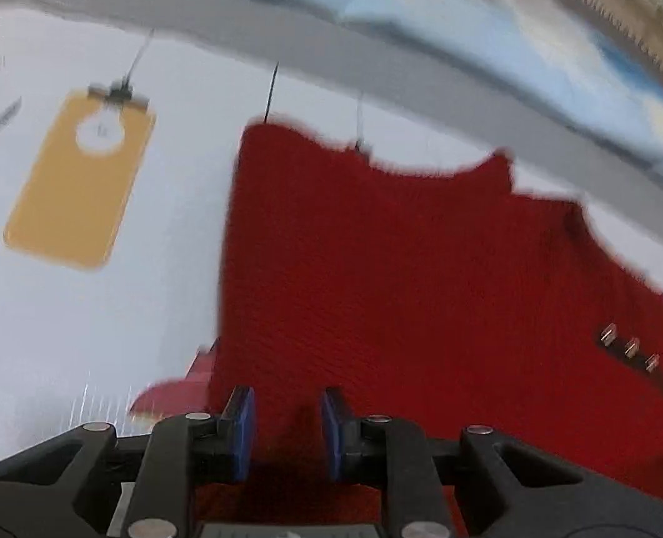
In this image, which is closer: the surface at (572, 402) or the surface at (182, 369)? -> The nearer one is the surface at (182, 369).
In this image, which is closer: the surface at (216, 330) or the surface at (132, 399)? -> The nearer one is the surface at (132, 399).
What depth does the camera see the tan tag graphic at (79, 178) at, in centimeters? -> Looks like 22.7 cm.
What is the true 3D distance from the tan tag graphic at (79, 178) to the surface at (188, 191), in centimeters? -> roughly 6.3 cm
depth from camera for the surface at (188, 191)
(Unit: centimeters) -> I'd estimate 25.3 cm.
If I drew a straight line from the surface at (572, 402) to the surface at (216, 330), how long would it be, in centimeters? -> About 25.0 cm, straight-line.
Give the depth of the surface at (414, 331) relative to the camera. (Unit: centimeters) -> 25.8 cm, roughly.
